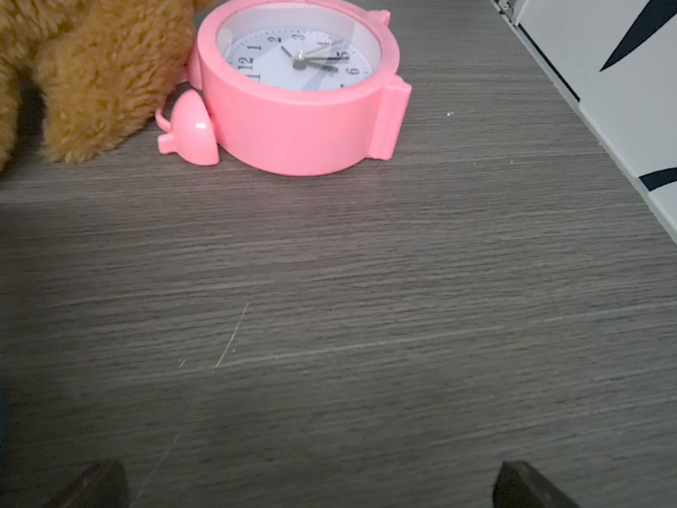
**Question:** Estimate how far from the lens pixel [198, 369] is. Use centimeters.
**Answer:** 14.3 centimetres

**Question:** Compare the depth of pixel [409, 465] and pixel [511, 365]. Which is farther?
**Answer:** pixel [511, 365]

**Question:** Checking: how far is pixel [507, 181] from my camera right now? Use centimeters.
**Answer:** 23.7 centimetres

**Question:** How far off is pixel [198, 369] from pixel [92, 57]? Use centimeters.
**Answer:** 13.4 centimetres

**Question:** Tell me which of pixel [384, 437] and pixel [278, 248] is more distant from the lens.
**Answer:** pixel [278, 248]

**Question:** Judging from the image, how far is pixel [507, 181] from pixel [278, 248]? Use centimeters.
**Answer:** 14.3 centimetres

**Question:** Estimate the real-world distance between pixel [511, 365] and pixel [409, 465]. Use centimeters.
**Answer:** 6.3 centimetres

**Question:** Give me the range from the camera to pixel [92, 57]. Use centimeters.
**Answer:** 16.8 centimetres

